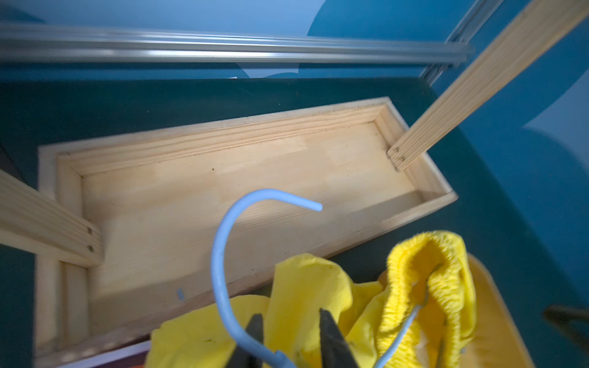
For this image, determine the depth of the surface at (x=57, y=213).
19.9 cm
What's the distance to the surface at (x=483, y=350) from the camera position?
29.2 cm
Ranking the surface at (x=507, y=233) and the surface at (x=282, y=226) by distance from the camera, which comes out farther?
the surface at (x=507, y=233)
Between the surface at (x=57, y=213) and the surface at (x=507, y=233), how far is it?
71.2 cm
Assess if the surface at (x=401, y=30) is at a larger distance from the camera than the surface at (x=123, y=349). (yes/no)
yes
How far is the surface at (x=211, y=24) located from the surface at (x=123, y=349)?
42.9 cm
Let me know the depth of the surface at (x=211, y=24).
34.6 cm
